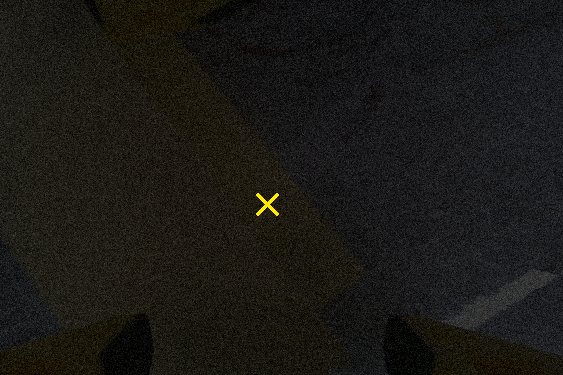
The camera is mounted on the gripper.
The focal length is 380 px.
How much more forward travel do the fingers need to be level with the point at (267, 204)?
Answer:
Roughly 46 mm.
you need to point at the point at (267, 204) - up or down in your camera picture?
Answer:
Up.
